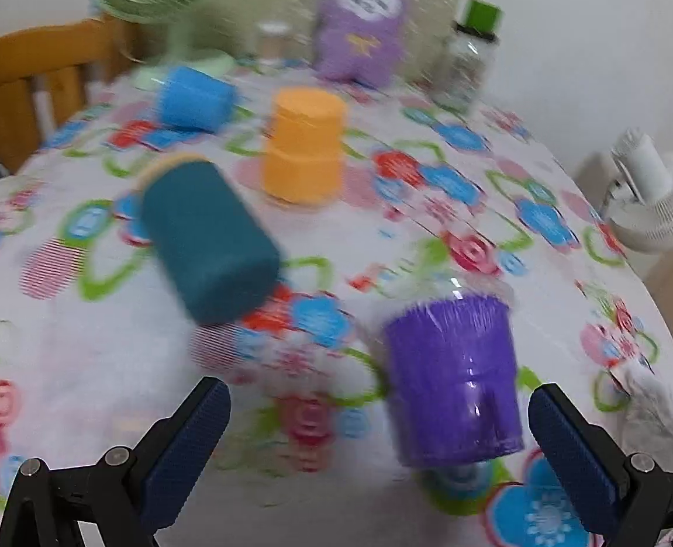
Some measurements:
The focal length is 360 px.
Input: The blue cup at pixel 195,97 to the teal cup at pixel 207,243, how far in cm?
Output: 22.4
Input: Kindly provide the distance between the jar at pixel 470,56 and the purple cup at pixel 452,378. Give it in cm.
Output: 49.2
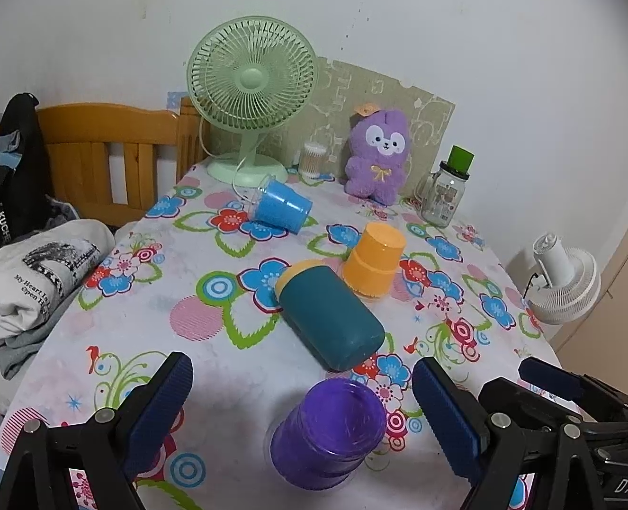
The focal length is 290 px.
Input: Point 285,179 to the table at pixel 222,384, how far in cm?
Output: 48.1
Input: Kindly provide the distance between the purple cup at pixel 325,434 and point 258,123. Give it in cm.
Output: 47.8
